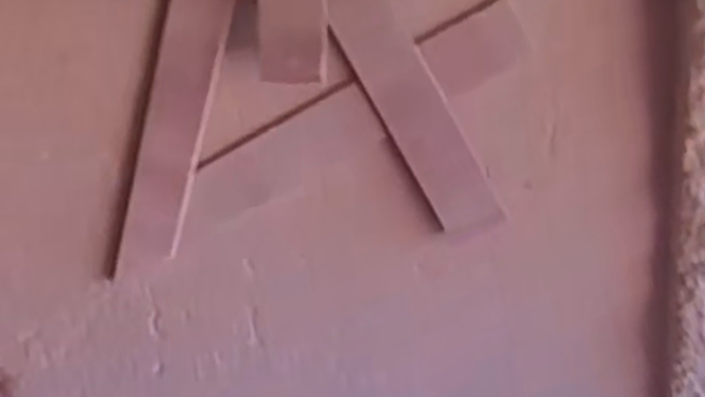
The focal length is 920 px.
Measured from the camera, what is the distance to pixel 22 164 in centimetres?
95.3

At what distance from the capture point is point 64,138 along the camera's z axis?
938mm

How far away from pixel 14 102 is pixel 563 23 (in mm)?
548

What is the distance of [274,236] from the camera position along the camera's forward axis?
97.1 cm

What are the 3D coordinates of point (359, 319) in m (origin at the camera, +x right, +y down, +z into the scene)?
(0.008, 0.132, 1.005)

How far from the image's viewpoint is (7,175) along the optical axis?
958mm

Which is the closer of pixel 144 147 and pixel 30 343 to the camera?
pixel 144 147

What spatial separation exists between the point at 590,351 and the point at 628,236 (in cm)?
13.2

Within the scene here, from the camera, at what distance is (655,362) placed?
98.0 cm

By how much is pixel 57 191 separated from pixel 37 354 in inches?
7.82

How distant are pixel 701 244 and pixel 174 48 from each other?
0.56 meters

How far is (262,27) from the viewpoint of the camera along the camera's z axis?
85.2 centimetres

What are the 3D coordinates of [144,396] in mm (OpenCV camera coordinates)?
(-236, 225, 1043)

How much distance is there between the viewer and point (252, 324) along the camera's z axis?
100.9 cm

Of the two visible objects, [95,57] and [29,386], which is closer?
[95,57]

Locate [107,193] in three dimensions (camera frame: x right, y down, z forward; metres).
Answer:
(-0.252, -0.005, 0.952)

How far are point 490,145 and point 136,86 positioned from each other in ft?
1.17

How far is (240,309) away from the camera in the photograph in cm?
100.3

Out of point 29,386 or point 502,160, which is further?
point 29,386

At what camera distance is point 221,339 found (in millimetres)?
1017

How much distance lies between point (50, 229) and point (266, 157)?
24.4 centimetres
